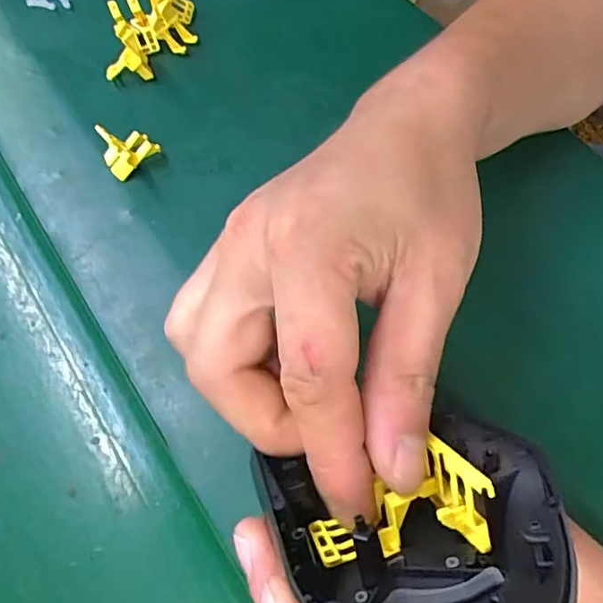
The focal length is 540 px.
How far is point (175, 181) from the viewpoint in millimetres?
319

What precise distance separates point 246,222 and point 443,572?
12.2cm

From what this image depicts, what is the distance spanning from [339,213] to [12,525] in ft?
2.484

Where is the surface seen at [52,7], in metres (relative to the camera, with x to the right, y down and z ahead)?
(-0.176, -0.209, 0.380)

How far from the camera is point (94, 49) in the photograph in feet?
1.172

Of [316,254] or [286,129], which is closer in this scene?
[316,254]

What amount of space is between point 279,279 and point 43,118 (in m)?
0.261

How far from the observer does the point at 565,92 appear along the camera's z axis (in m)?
0.280

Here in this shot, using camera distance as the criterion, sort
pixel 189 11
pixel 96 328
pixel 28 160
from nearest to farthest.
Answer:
1. pixel 96 328
2. pixel 28 160
3. pixel 189 11

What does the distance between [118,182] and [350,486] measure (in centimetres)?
23.1

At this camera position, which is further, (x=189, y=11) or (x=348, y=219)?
(x=189, y=11)

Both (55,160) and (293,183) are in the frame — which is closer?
(293,183)

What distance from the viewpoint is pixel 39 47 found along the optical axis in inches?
14.26

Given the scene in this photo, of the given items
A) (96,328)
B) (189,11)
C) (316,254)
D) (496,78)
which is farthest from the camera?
(189,11)

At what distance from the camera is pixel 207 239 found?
12.08 inches

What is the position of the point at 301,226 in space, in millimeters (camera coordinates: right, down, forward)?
(0, -22, 158)

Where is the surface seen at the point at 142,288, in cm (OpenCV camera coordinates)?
(-8.5, -0.7, 29.2)

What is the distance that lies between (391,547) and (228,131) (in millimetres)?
256

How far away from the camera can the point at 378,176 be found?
168 millimetres

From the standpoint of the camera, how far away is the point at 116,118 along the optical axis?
0.339m

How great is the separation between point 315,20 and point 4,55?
21.4 cm

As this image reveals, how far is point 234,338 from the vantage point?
0.568 feet

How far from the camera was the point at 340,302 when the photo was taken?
0.158 metres
